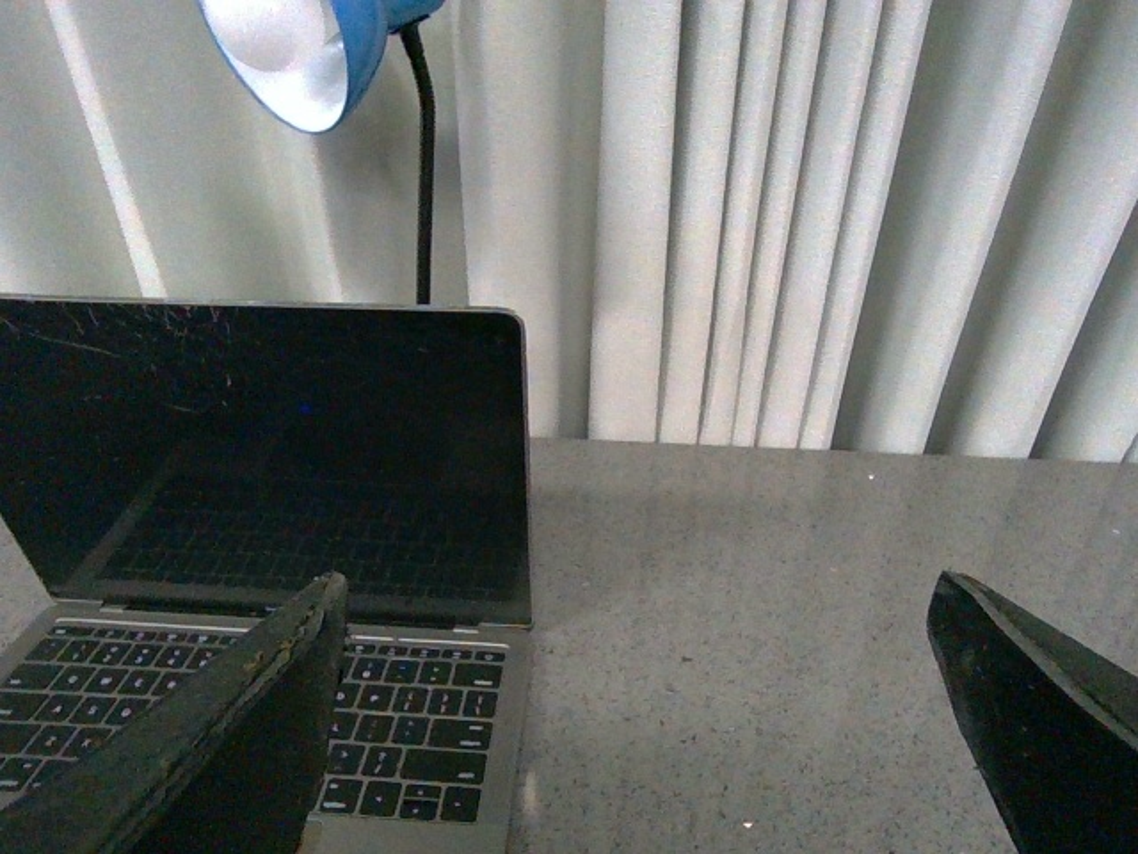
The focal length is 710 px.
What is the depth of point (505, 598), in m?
0.417
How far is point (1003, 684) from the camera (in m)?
0.085
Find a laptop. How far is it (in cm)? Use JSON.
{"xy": [136, 452], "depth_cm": 36.6}
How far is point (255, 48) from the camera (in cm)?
35.7
